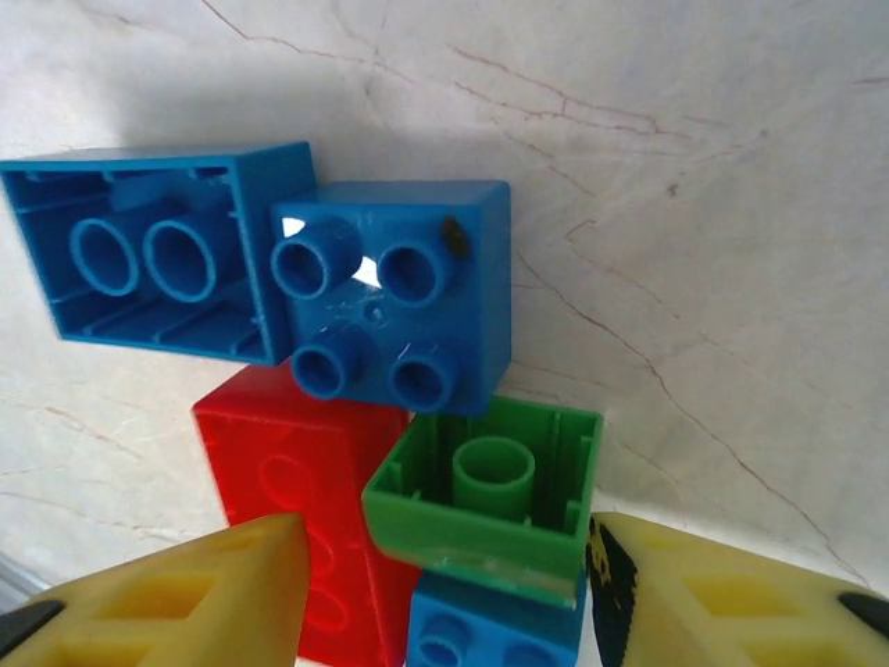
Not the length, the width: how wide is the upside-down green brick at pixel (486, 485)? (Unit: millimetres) 33 mm
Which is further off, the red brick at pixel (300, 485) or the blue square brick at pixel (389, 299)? the red brick
